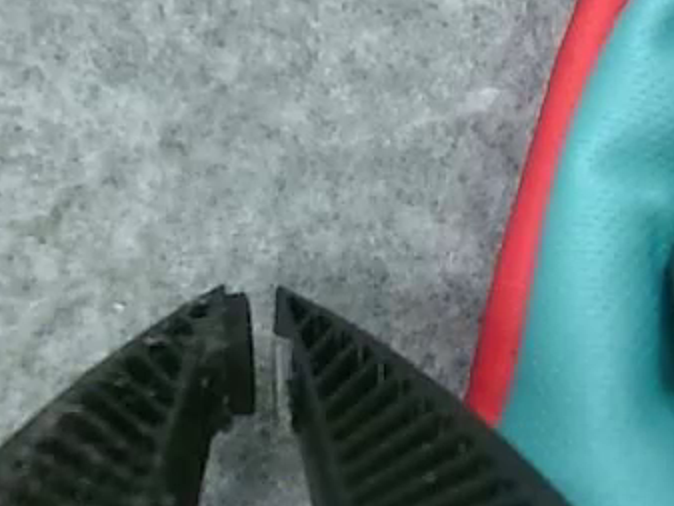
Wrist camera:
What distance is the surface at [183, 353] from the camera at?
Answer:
111mm
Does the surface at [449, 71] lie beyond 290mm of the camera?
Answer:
no
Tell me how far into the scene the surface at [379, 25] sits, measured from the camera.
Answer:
137mm
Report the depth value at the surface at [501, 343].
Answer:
125mm
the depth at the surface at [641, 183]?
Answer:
119mm
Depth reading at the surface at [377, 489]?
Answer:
91mm
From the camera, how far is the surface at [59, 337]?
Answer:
129mm
